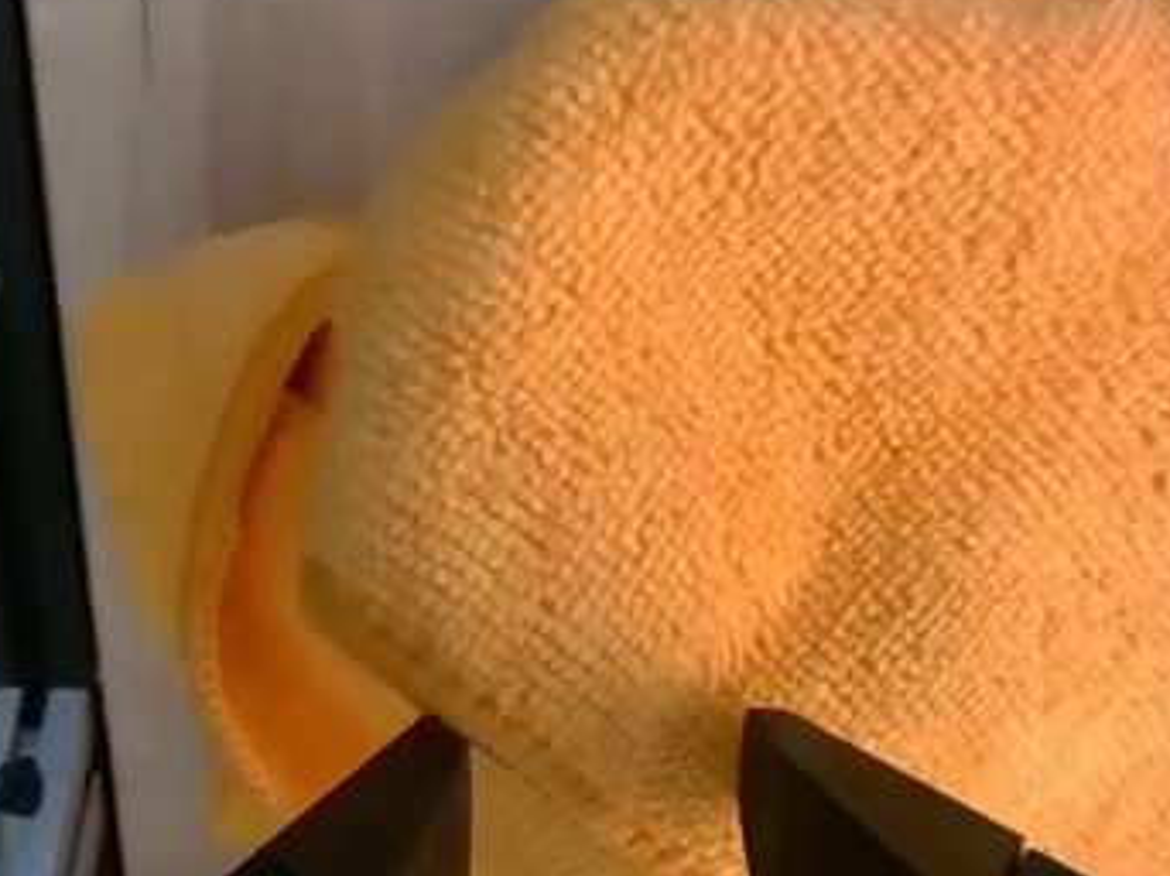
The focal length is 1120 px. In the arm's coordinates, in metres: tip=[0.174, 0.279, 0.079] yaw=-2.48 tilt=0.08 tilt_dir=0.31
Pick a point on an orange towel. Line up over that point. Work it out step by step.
Orange towel: pixel (839, 463)
Going straight down, the gripper lands at: (625, 755)
Error right in the image ≈ 0.022 m
Error up in the image ≈ 0.026 m
Image right, in the arm's axes = (cos(yaw), sin(yaw)) = (cos(-2.48), sin(-2.48)) = (-0.789, -0.614)
Image up, in the arm's axes = (-sin(yaw), cos(yaw)) = (0.614, -0.789)
Move = error right · image right + error up · image up = 0.022 · (-0.789, -0.614) + 0.026 · (0.614, -0.789) = (-0.001, -0.034) m
New position = tip + move = (0.174, 0.279) + (-0.001, -0.034) = (0.173, 0.245) m
Length of the move = √((-0.001)² + (-0.034)²) = 0.034 m
Already lined up (within 0.02 m)? 0.034 ≥ 0.02, so no
